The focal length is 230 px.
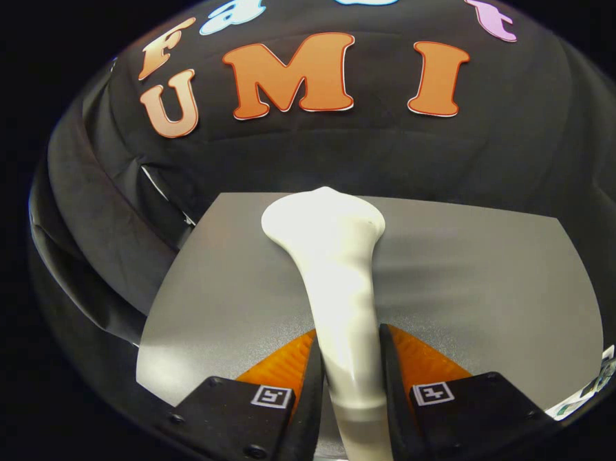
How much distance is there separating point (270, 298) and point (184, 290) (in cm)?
10.4

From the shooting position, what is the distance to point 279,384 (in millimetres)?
76

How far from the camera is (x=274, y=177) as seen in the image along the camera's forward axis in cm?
84.4

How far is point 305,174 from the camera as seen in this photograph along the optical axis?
81.2cm

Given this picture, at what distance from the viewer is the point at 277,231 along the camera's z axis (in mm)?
216

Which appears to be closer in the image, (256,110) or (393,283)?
(393,283)

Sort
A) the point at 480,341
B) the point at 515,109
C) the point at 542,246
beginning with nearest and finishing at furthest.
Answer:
the point at 480,341 → the point at 542,246 → the point at 515,109

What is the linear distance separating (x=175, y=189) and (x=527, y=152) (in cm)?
159.3

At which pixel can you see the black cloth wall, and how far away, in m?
[526,157], 0.521 m

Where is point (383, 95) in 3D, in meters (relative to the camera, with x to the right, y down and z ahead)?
(0.198, -0.475, 0.538)

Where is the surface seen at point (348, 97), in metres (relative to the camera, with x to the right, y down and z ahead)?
(0.097, -0.461, 0.560)

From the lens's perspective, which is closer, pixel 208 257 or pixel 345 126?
pixel 208 257

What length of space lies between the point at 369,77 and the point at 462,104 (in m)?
0.321

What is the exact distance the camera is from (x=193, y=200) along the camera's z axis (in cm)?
103.2

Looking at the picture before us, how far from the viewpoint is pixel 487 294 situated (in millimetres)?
158

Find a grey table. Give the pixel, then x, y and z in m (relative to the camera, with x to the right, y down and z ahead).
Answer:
(478, 281), at (0.167, 0.058, 0.171)

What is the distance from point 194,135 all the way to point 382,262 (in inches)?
33.97

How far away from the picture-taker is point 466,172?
0.689 meters

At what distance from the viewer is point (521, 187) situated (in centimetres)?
62.8

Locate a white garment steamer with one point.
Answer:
(337, 274)
